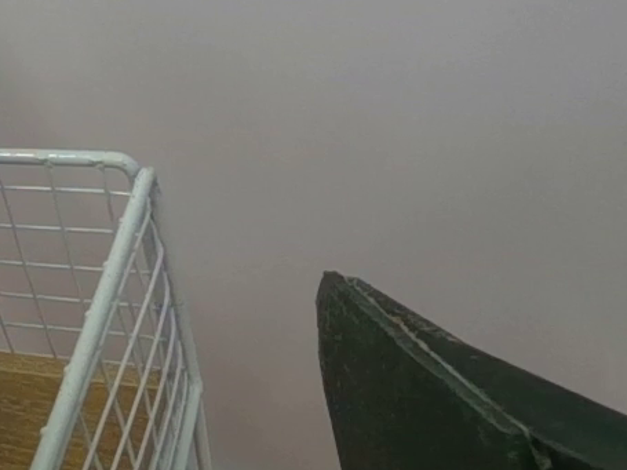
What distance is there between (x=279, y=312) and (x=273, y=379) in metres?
0.063

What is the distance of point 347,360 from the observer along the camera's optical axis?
0.135m

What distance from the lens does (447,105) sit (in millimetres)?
381

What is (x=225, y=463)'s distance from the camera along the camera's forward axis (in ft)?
2.145

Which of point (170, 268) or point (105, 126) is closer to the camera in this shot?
point (170, 268)

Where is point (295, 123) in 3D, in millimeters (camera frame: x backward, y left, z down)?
(-420, 9, -52)

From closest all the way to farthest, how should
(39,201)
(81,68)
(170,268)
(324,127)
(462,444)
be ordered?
(462,444) → (170,268) → (324,127) → (81,68) → (39,201)

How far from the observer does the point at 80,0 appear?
0.424m

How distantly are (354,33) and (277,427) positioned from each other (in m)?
0.302

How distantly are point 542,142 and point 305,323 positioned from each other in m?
0.185

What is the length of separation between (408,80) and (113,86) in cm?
15.9

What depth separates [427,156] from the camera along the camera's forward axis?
1.315 feet

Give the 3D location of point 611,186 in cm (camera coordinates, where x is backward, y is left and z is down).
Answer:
(-37.5, -11.0, -1.9)

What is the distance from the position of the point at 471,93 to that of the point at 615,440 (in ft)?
0.975

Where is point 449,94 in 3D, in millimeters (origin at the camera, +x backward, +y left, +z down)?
(-377, -52, -57)

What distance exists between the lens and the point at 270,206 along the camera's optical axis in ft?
1.514

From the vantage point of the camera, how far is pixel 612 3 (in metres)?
0.329

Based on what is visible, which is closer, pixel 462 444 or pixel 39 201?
pixel 462 444

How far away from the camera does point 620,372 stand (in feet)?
1.427

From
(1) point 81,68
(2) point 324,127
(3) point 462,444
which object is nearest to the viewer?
(3) point 462,444

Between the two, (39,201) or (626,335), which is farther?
(39,201)

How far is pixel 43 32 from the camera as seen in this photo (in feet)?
1.475

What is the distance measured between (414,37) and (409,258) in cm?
11.8
